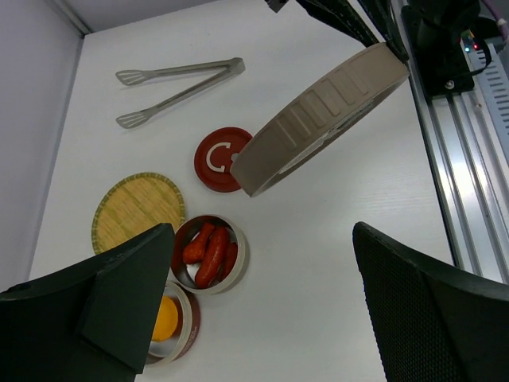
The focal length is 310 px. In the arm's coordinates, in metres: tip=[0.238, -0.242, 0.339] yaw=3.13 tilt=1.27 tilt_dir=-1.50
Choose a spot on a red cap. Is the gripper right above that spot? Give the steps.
Red cap: pixel (220, 159)
Going straight down, the gripper lands at: (327, 288)
Gap right in the image ≈ -0.158 m
Gap up in the image ≈ 0.213 m
Image right, in the arm's axes = (cos(yaw), sin(yaw)) = (cos(3.13), sin(3.13)) = (-1.000, 0.012)
Image up, in the arm's axes = (-sin(yaw), cos(yaw)) = (-0.012, -1.000)
Move = gap right * image right + gap up * image up = -0.158 * (-1.000, 0.012) + 0.213 * (-0.012, -1.000) = (0.155, -0.215) m
Goal = tip + move = (0.238, -0.242) + (0.155, -0.215) = (0.393, -0.457) m
Length of the move = sqrt(0.155^2 + (-0.215)^2) = 0.265 m
Lined up (within 0.02 m)? 0.265 >= 0.02, so no
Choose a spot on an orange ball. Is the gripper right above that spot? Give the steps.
Orange ball: pixel (165, 317)
Going straight down, the gripper lands at: (327, 288)
Gap right in the image ≈ -0.227 m
Gap up in the image ≈ -0.038 m
Image right, in the arm's axes = (cos(yaw), sin(yaw)) = (cos(3.13), sin(3.13)) = (-1.000, 0.012)
Image up, in the arm's axes = (-sin(yaw), cos(yaw)) = (-0.012, -1.000)
Move = gap right * image right + gap up * image up = -0.227 * (-1.000, 0.012) + (-0.038) * (-0.012, -1.000) = (0.227, 0.035) m
Goal = tip + move = (0.238, -0.242) + (0.227, 0.035) = (0.465, -0.207) m
Length of the move = sqrt(0.227^2 + 0.035^2) = 0.230 m
Lined up (within 0.02 m)? 0.230 >= 0.02, so no
